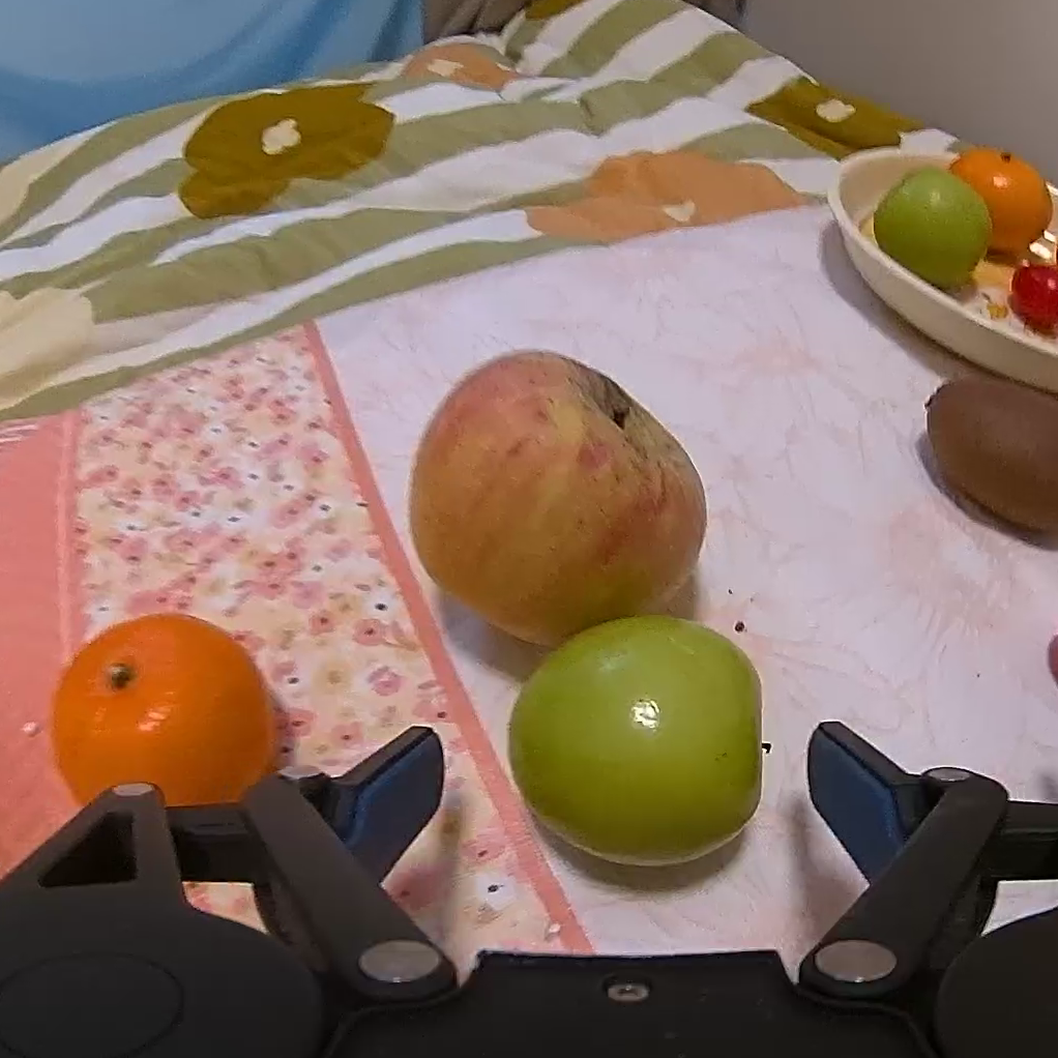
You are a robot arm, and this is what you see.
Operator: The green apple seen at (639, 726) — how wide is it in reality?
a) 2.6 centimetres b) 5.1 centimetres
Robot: b
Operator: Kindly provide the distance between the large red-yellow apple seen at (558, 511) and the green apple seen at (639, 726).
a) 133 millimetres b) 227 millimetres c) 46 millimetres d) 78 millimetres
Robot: c
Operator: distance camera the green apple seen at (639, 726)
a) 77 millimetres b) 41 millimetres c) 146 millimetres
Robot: c
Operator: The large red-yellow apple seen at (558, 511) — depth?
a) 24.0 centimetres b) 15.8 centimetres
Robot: b
